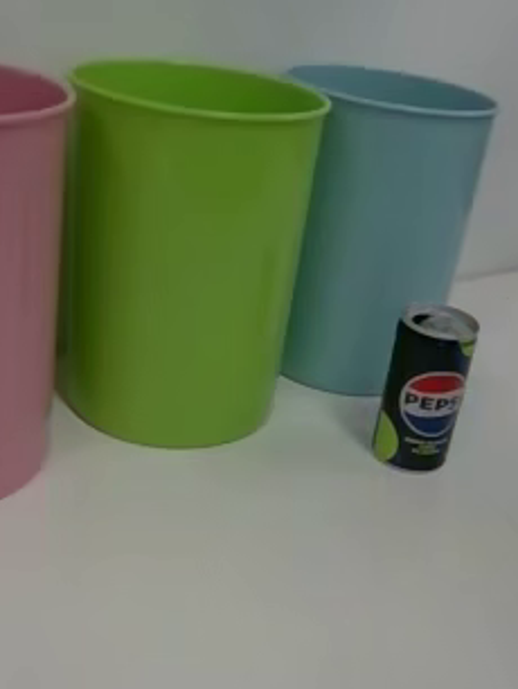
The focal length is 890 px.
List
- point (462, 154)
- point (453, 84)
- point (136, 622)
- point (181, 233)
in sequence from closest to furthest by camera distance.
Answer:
point (136, 622) → point (181, 233) → point (462, 154) → point (453, 84)

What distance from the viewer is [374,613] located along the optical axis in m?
0.45

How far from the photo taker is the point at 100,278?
0.53 m

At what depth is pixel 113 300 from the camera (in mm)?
527

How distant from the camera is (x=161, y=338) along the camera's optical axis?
0.53m

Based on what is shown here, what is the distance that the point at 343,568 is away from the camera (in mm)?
474

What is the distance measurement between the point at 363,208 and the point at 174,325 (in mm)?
157

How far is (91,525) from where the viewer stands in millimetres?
477

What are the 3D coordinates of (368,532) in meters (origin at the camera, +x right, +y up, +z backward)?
(0.063, -0.108, -0.505)

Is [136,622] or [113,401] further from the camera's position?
[113,401]

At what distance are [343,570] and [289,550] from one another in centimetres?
3.2

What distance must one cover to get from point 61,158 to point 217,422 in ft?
0.65

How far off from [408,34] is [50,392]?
1.370ft

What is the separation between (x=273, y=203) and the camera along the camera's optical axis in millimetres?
503

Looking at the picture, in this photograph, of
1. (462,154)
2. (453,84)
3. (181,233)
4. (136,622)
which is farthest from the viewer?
(453,84)

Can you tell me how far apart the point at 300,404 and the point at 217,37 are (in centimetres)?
26.5

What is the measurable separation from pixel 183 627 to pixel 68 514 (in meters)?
0.10

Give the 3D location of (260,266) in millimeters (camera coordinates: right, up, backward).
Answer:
(1, 46, -520)

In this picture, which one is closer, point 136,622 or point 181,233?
point 136,622

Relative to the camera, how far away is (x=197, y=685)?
39.1 cm

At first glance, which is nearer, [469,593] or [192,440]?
[469,593]

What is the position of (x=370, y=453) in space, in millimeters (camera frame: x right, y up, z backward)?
(74, -72, -583)

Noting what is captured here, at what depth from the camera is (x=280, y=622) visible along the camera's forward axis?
1.416ft
